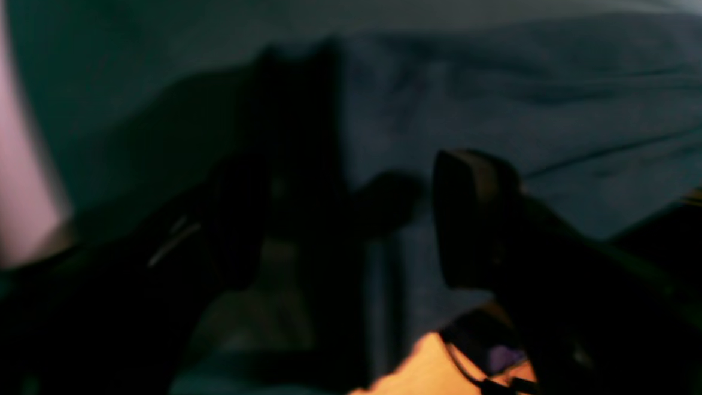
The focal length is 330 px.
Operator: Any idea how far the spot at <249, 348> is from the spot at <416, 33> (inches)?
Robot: ~5.9 inches
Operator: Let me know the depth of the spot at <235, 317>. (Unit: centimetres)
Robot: ~12.8 centimetres
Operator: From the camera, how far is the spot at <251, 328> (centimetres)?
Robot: ~13.2 centimetres
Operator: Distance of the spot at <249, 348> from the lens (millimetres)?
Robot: ~133 millimetres
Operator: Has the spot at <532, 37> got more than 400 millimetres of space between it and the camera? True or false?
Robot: false
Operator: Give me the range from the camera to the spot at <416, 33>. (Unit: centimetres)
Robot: ~13.8 centimetres
